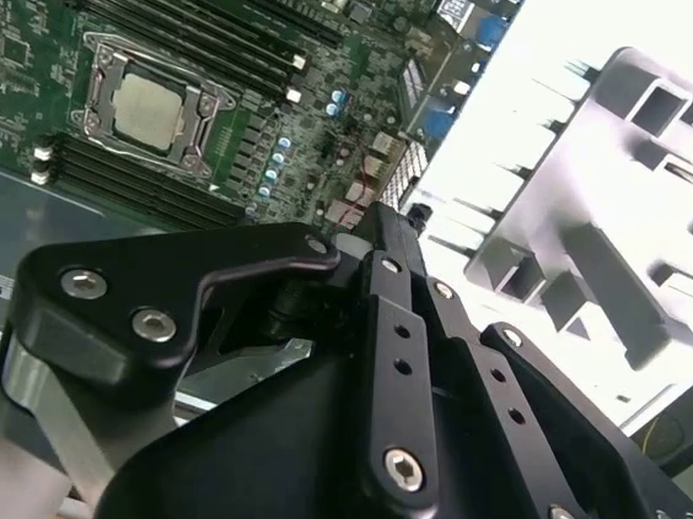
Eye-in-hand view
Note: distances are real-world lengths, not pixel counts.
the spot at pixel (554, 257) to the spot at pixel (544, 380) straight line	12.5 in
camera depth of the spot at pixel (449, 448)	3.2 in
the spot at pixel (119, 55) distance to camera	12.3 in
nearer item, the spot at pixel (544, 380) vs the spot at pixel (554, 257)	The spot at pixel (544, 380)
measured depth of the spot at pixel (489, 468)	3.1 in
distance camera to the spot at pixel (538, 193)	14.5 in
the spot at pixel (388, 120) depth estimate	12.6 in
